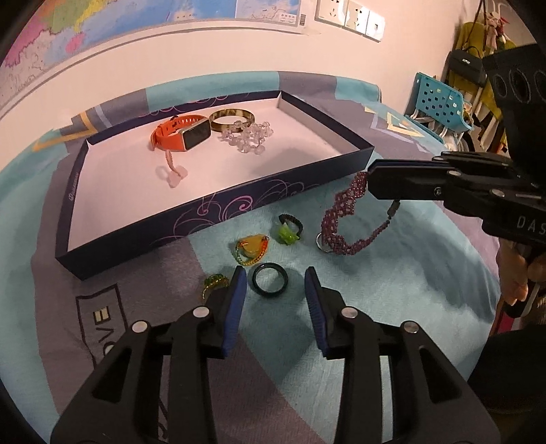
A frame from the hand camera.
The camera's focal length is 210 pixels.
What distance separates the navy tray at [218, 212] from the camera?
A. 6.3 cm
B. 9.4 cm
C. 4.2 cm
D. 14.1 cm

D. 14.1 cm

Let me check the distance from the navy tray at [218, 212] to the surface at [166, 146].
A. 12.1 cm
B. 20.2 cm

A. 12.1 cm

Does the camera see the surface at [339, 222] at a greater distance than the surface at [350, 278]?
A. No
B. Yes

B. Yes

Quick one: depth of the surface at [243, 132]?
A. 44.7 cm
B. 12.0 cm
C. 6.2 cm
D. 23.1 cm

D. 23.1 cm

Would the surface at [223, 132] be farther from the viewpoint than the surface at [253, 217]?
A. Yes
B. No

A. Yes

